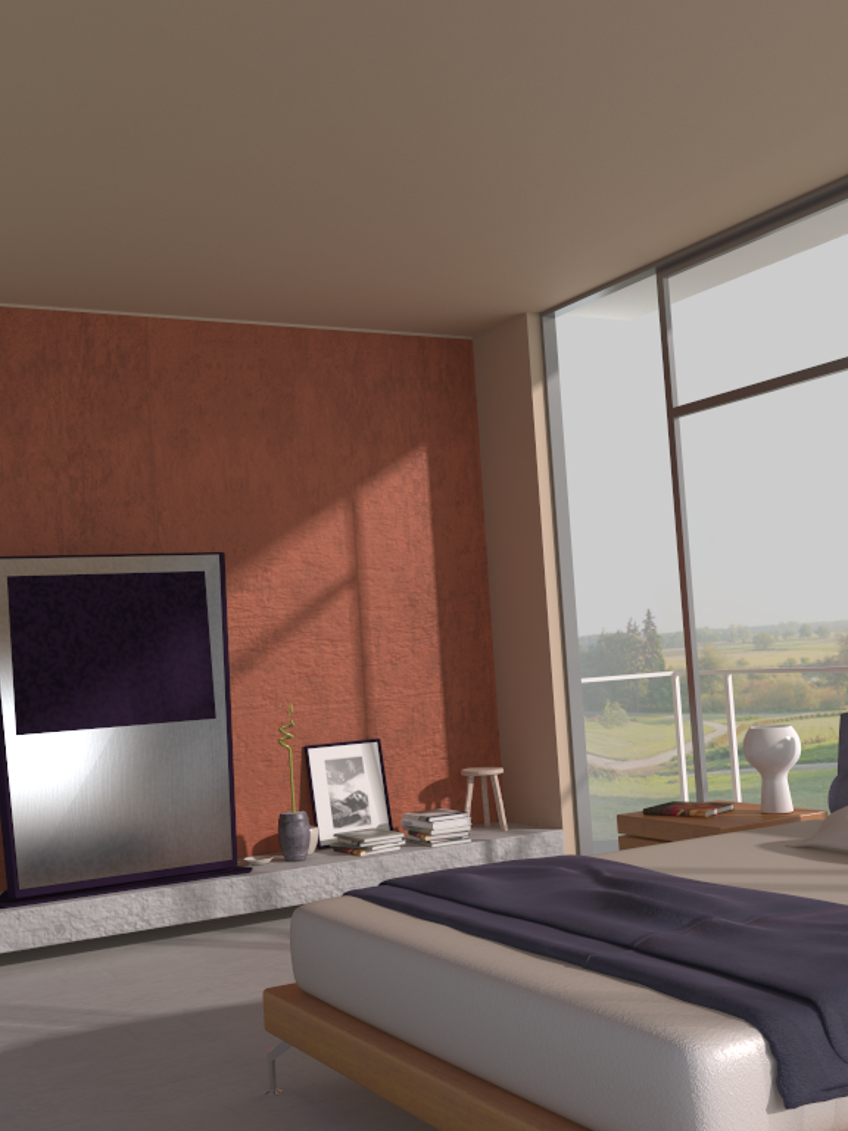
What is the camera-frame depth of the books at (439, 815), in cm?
703.1
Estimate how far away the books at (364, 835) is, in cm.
685.4
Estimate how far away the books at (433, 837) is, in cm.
700.2
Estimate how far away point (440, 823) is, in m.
7.005
